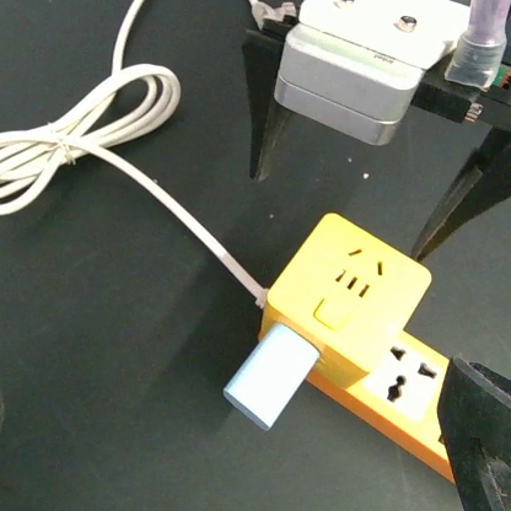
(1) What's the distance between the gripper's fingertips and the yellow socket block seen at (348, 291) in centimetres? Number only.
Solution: 14.4
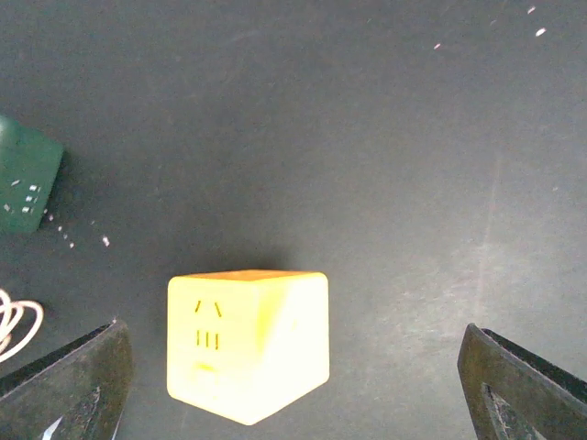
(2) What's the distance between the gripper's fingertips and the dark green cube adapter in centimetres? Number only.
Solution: 18.2
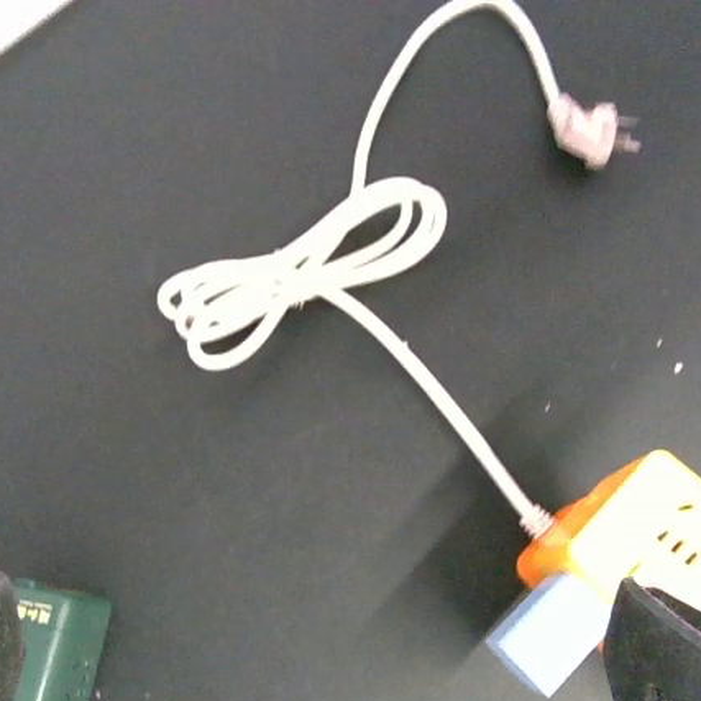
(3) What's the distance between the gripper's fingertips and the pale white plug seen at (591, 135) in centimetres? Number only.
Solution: 38.8
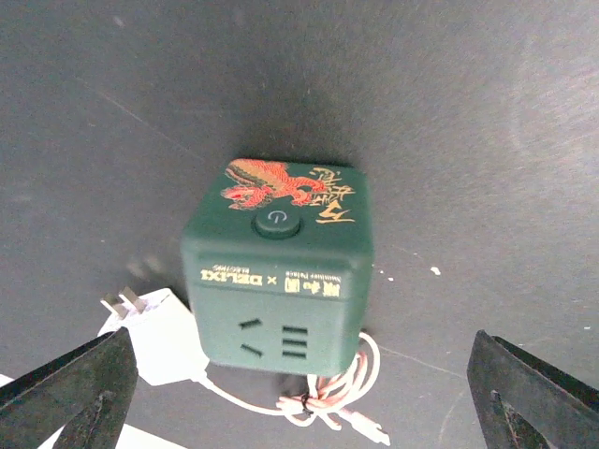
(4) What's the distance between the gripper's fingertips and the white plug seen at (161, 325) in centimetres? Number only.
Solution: 11.2
